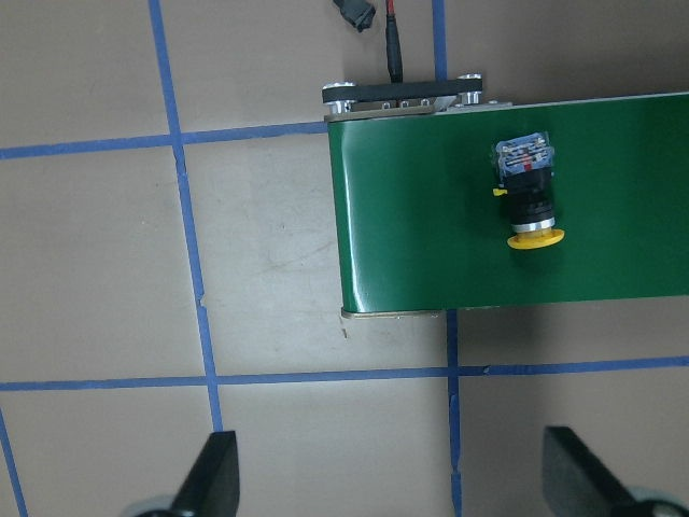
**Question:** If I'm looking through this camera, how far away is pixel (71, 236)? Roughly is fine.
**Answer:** 48 centimetres

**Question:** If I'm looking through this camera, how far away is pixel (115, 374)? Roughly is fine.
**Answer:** 51 centimetres

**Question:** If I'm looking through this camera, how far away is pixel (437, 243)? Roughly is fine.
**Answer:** 38 centimetres

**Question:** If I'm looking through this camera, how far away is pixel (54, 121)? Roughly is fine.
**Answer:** 46 centimetres

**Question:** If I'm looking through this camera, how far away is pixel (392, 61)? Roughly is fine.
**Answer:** 41 centimetres

